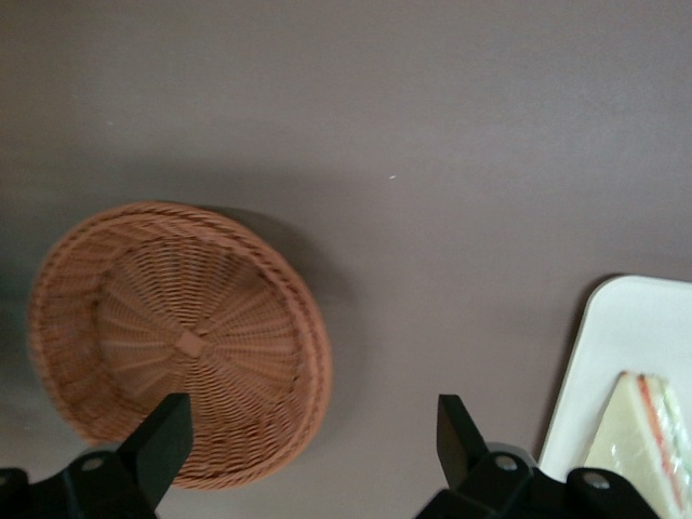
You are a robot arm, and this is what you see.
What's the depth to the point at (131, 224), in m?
0.365 m from the camera.
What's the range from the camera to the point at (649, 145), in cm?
Approximately 34.9 cm.
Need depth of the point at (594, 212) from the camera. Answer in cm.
Approximately 36.8 cm.
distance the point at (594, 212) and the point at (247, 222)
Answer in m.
That's roughly 0.315 m.
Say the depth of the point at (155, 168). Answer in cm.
About 39.6 cm.
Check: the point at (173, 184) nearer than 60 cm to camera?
yep
